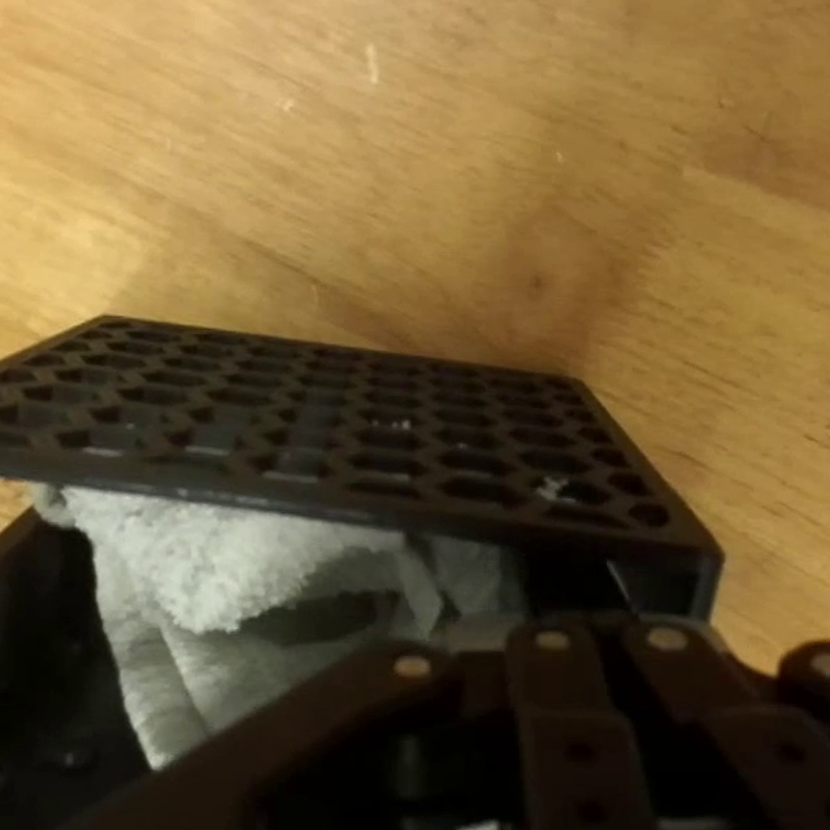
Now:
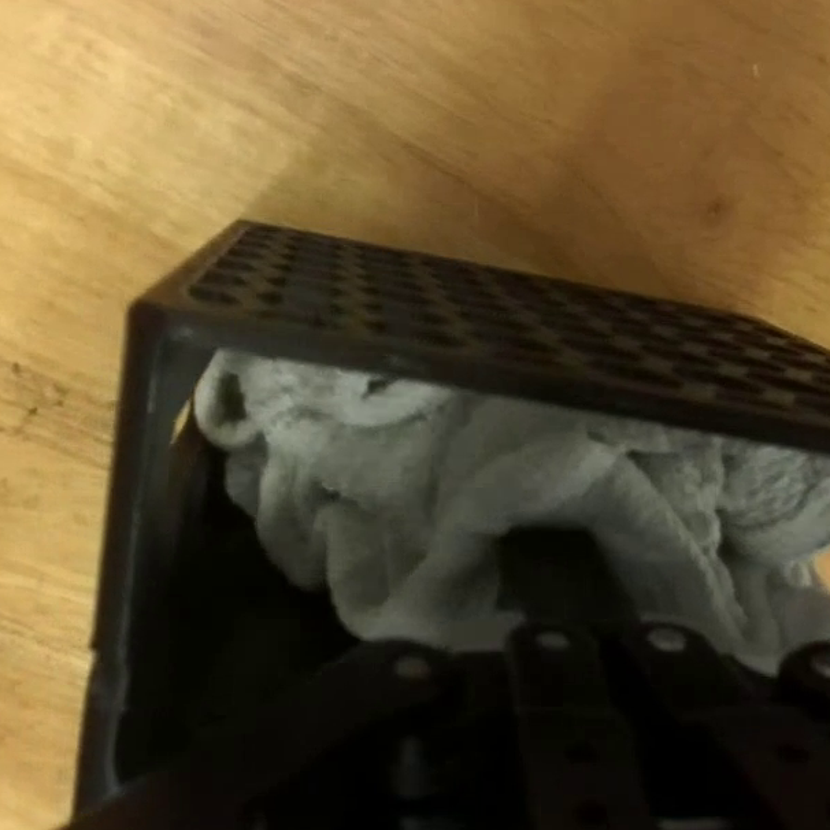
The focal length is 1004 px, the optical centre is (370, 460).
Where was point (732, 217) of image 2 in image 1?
[553, 290]
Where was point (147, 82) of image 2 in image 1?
[14, 200]
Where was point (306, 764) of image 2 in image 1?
on the gripper
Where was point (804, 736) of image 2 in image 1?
on the gripper
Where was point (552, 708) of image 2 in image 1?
on the gripper
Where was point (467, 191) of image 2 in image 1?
[306, 279]
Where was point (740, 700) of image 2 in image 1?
on the gripper
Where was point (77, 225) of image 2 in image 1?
out of view
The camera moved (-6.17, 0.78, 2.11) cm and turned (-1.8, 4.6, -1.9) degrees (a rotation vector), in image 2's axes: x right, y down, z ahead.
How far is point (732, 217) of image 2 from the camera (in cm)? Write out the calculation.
In image 1: (553, 290)
Lens distortion: small
With the camera's turn undone = (553, 290) rotated by (1.8, -4.6, 1.9) degrees = (478, 264)
Shift in x = 478 - 732 = -254 px
Pixels from centre = 478 - 370 = 108 px
Depth = (focal length * move right - pixels from centre * move ahead) / shift = (1004 * (-6.17) - 108 * 2.11) / (-254) = (-6194.68 - 227.88) / (-254) = -6422.56 / (-254) = 25.3 cm
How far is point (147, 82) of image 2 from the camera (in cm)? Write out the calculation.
In image 1: (14, 200)
Lens distortion: small
With the camera's turn undone = (14, 200) rotated by (1.8, -4.6, 1.9) degrees = (-73, 143)
Shift in x = -73 - 147 = -220 px
Pixels from centre = -73 - 370 = -443 px
Depth = (focal length * move right - pixels from centre * move ahead) / shift = (1004 * (-6.17) - (-443) * 2.11) / (-220) = (-6194.68 - (-934.73)) / (-220) = -5259.95 / (-220) = 23.9 cm
